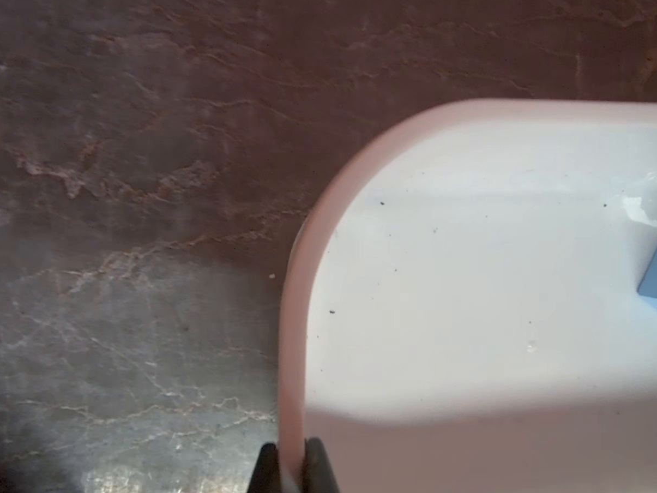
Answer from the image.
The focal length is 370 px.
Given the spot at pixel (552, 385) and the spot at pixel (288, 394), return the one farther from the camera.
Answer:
the spot at pixel (552, 385)
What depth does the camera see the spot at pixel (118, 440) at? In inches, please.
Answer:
5.2 inches
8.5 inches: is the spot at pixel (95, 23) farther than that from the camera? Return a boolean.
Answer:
false
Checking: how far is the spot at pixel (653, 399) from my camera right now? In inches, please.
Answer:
7.3 inches
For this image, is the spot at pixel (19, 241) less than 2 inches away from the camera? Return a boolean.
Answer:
false
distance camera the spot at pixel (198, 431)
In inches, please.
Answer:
5.5 inches
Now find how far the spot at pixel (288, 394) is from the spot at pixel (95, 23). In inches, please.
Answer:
5.1 inches
